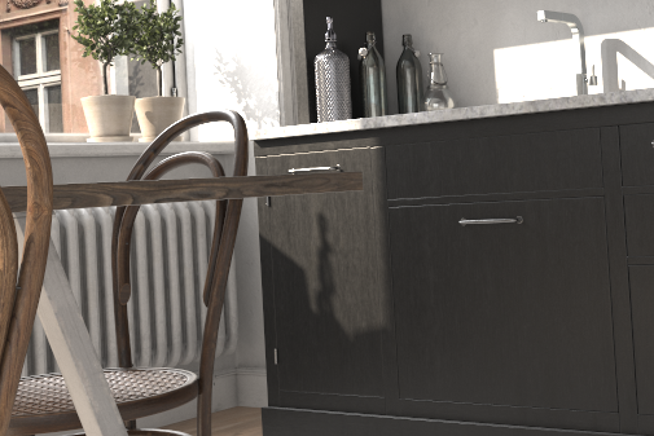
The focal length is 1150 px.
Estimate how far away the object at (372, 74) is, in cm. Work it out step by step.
Opposite edges: (369, 32), (375, 116)
Real span ≈ 27.1 cm
Span in pixels = √((375 - 369)² + (116 - 32)²) = 84 px
Distance = focal length × real span / span in pixels = 1150 × 27.1 / 84 = 371.0 cm
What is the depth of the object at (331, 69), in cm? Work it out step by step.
Opposite edges: (329, 16), (335, 121)
Real span ≈ 33.0 cm
Span in pixels = √((335 - 329)² + (121 - 16)²) = 105 px
Distance = focal length × real span / span in pixels = 1150 × 33.0 / 105 = 361.4 cm
